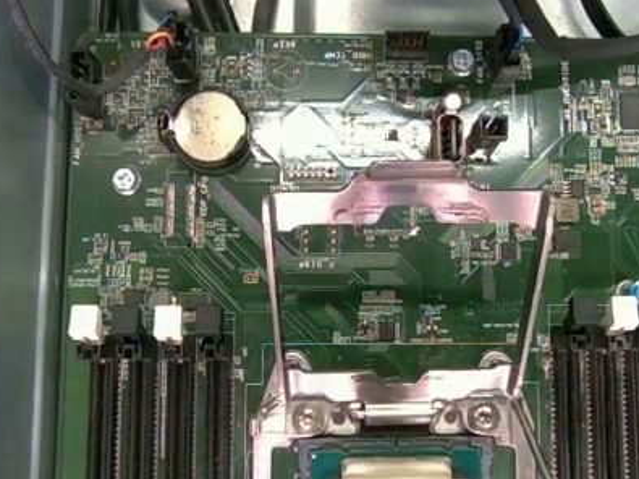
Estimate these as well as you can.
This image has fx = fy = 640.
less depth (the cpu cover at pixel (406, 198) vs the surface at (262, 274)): The cpu cover at pixel (406, 198)
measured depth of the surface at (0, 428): 6 in
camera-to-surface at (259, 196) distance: 7 in
